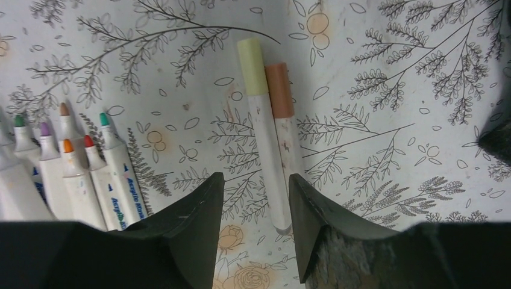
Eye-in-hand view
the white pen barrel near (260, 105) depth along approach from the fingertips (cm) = 3.3
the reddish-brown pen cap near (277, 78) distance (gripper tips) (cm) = 5.8
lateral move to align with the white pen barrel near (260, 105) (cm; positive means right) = +0.2
